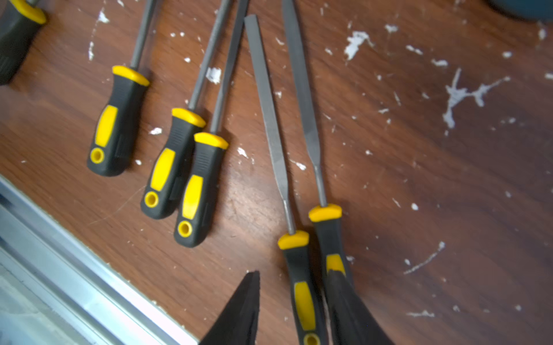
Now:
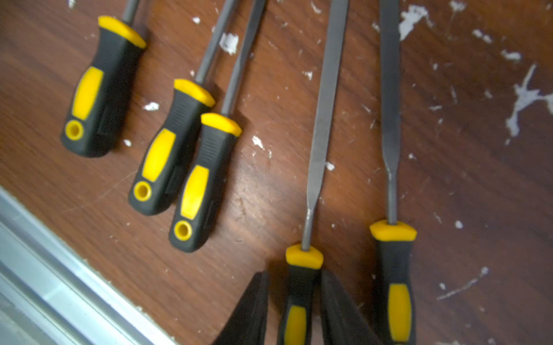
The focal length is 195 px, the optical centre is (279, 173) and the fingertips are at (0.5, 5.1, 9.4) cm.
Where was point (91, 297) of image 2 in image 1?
[114, 296]
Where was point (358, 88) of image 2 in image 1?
[319, 100]
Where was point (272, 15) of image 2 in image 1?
[246, 50]
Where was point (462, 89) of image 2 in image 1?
[403, 93]
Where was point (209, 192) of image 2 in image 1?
[204, 195]
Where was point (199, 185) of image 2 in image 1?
[195, 190]
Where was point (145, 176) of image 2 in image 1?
[152, 187]
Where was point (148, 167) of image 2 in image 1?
[155, 180]
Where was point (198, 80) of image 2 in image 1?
[191, 107]
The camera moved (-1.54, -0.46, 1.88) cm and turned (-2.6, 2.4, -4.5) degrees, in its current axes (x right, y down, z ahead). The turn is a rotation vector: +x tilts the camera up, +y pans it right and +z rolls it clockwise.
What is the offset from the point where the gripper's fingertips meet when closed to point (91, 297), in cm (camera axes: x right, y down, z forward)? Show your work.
Match in image 1: (114, 296)
Lens distortion: small, but non-square pixels can throw off triangulation
Depth ≈ 11.7 cm
Right of the camera ≈ -11.4 cm
Down from the camera ≈ 7.0 cm
Offset = (right, down, depth) − fingertips = (-11.4, 7.0, 11.7) − (0.5, 5.1, 9.4) = (-11.9, 1.9, 2.3) cm
Between the fingers? no
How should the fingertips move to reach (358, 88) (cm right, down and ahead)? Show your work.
Match in image 1: (319, 100)
Lens distortion: small
Without the rotation = (319, 100) rotated by (2.6, -2.4, 4.5) degrees = (317, 94)
Parallax in x = 317 − 358 = -41 px
Pixels from centre = 317 − 279 = 38 px
Depth = (focal length × move right − pixels from centre × move ahead) / parallax = (195 × (-1.54) − 38 × 1.88) / (-41) = (-300.3 − 71.44) / (-41) = -371.74 / (-41) = 9.1 cm
Right of the camera ≈ 3.7 cm
Down from the camera ≈ -3.7 cm
Offset = (right, down, depth) − fingertips = (3.7, -3.7, 9.1) − (0.5, 5.1, 9.4) = (3.2, -8.8, -0.3) cm
Between the fingers? no
